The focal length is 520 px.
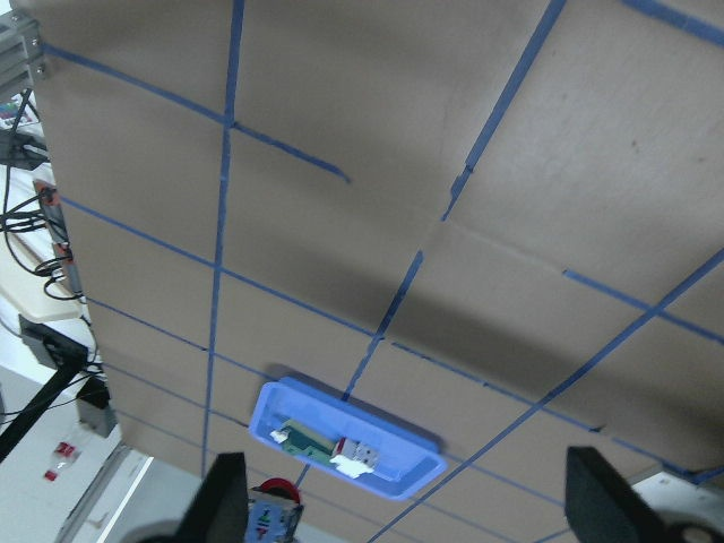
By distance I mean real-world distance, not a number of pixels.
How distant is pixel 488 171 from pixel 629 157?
117 millimetres

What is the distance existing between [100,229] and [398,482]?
0.698 meters

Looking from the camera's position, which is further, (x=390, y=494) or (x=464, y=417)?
(x=390, y=494)

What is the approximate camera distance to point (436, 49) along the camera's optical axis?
419 millimetres

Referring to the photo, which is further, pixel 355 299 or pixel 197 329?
pixel 197 329

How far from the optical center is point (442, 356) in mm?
698

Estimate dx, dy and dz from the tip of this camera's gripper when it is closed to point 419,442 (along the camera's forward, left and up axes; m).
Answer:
(0.699, -0.071, -0.227)

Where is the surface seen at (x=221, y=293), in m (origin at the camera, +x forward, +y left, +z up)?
(0.750, 0.212, -0.037)

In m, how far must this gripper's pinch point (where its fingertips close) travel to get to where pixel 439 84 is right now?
0.355

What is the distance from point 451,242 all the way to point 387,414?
1.322 feet

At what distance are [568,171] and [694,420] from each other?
0.391 meters

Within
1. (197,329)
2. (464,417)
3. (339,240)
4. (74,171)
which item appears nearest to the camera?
(339,240)

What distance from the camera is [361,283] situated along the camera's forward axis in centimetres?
64.2

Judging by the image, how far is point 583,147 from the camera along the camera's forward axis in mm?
440

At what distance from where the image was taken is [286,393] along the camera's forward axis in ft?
2.963

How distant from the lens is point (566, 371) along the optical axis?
64.2 centimetres

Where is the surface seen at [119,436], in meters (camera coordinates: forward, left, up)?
(1.374, 0.657, -0.443)

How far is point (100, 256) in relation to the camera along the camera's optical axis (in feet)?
2.573

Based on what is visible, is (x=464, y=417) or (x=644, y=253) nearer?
(x=644, y=253)

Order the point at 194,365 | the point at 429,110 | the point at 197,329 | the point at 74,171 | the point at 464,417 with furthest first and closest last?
the point at 194,365 > the point at 197,329 > the point at 464,417 > the point at 74,171 > the point at 429,110

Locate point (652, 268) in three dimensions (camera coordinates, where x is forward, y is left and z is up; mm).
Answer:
(501, -272, -1)

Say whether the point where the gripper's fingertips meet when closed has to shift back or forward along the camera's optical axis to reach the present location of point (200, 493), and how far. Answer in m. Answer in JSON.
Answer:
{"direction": "back", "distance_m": 0.038}

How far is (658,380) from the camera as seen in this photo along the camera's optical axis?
1.982 feet

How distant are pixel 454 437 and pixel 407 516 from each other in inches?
16.40

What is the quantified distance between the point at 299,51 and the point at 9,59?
296 millimetres

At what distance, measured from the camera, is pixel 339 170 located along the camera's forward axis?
1.744 feet

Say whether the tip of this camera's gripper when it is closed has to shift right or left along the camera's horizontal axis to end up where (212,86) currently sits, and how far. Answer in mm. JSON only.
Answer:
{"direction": "left", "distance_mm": 164}
